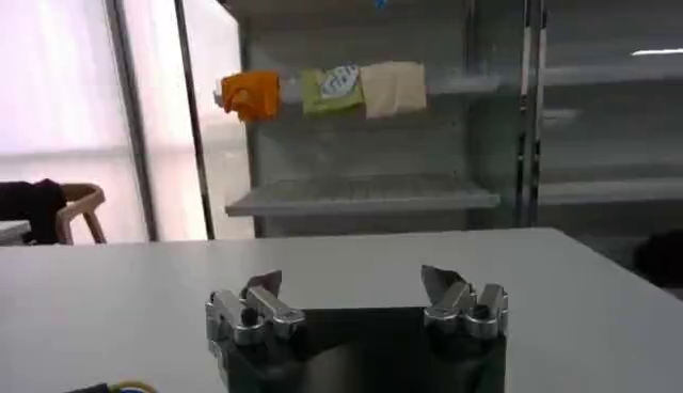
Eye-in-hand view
the cloth at (392, 79) breadth	18.9 centimetres
